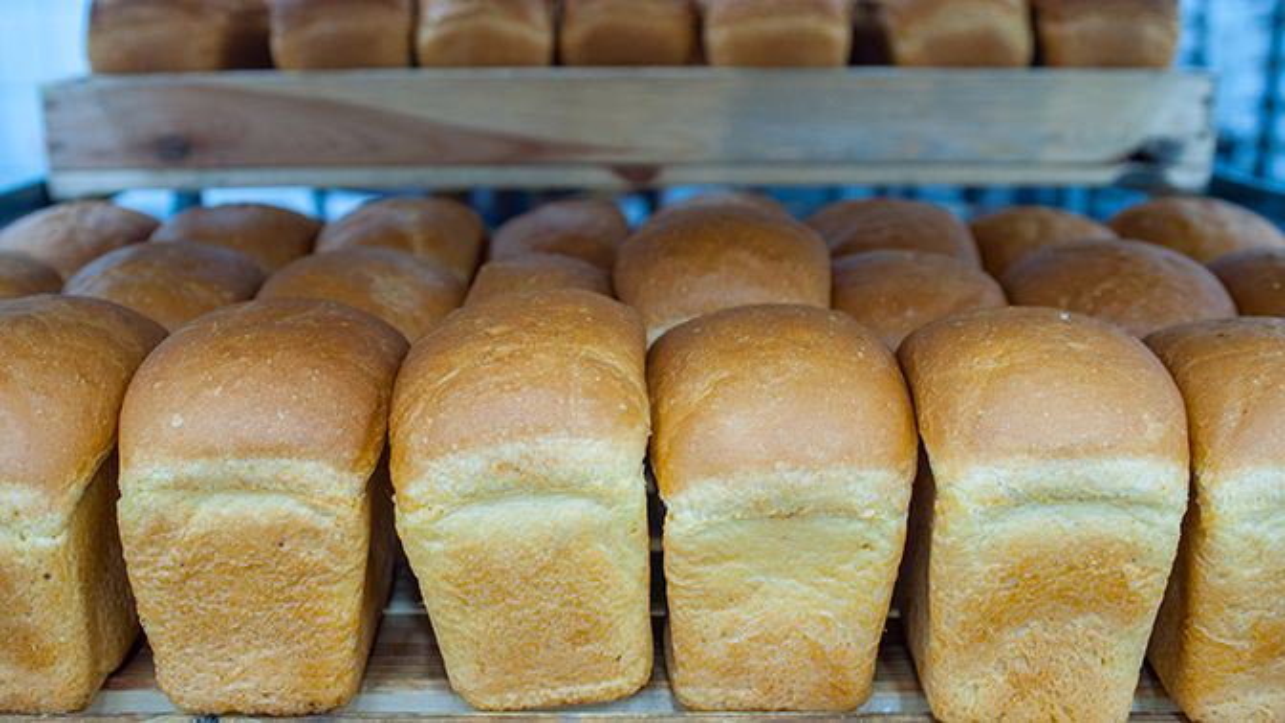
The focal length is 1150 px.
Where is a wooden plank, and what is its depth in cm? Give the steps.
Location: (628, 127)
Opposite edges: (54, 136), (1211, 127)
Size in the image = √((1211 − 54)² + (136 − 127)²) = 1157 px
Physical size ≈ 77.3 cm
Depth = focal length × physical size / size in the image = 1150 × 77.3 / 1157 = 76.8 cm
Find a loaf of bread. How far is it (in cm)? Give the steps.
Location: (528, 498)
Opposite edges: (517, 295), (544, 704)
Size in the image = √((544 − 517)² + (704 − 295)²) = 410 px
Physical size ≈ 15.7 cm
Depth = focal length × physical size / size in the image = 1150 × 15.7 / 410 = 44.0 cm
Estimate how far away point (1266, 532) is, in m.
0.425
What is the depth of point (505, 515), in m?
0.434
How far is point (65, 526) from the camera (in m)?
0.433
